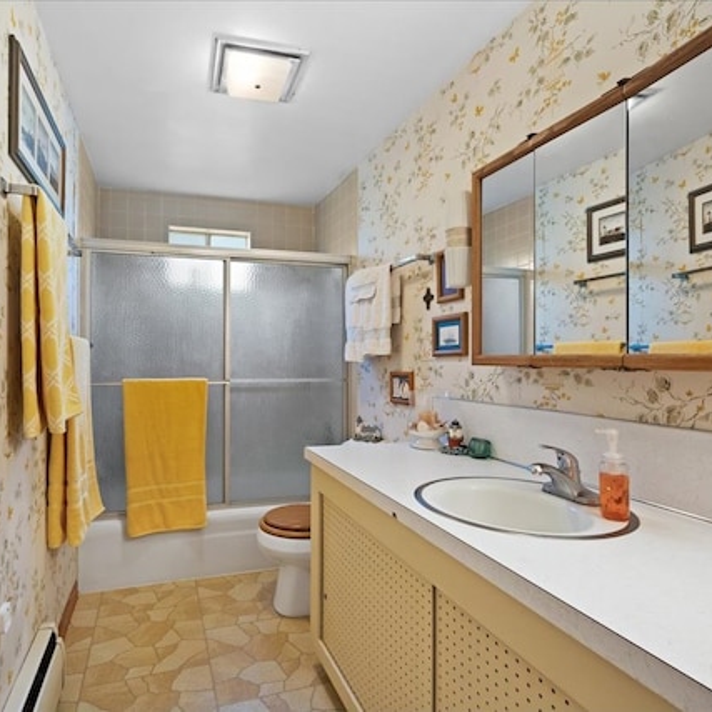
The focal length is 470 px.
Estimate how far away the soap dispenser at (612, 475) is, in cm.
97.7
